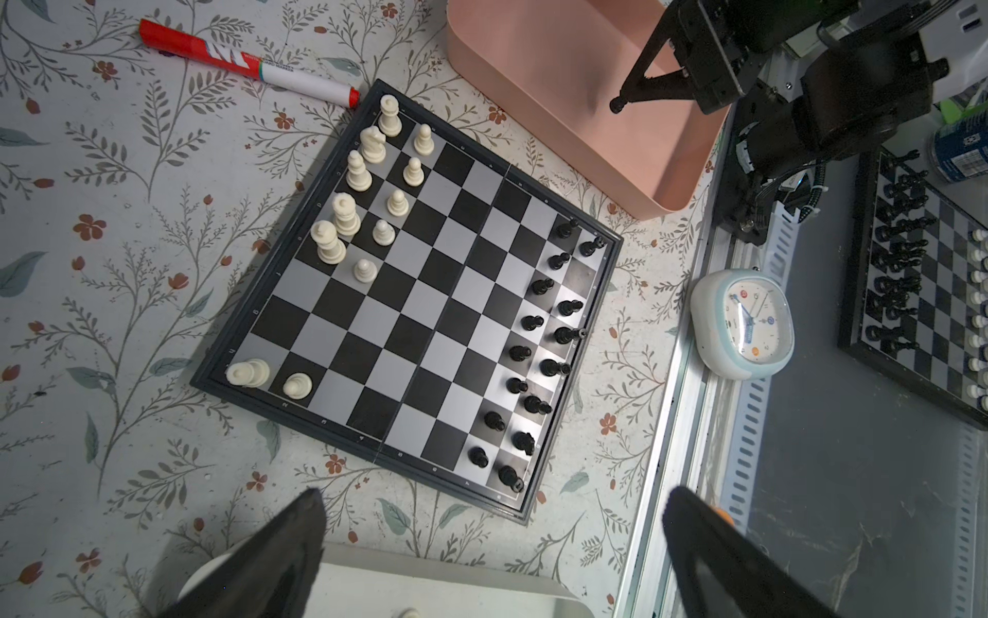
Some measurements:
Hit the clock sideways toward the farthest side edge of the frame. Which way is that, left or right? Left
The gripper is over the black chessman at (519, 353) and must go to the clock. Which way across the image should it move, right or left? Right
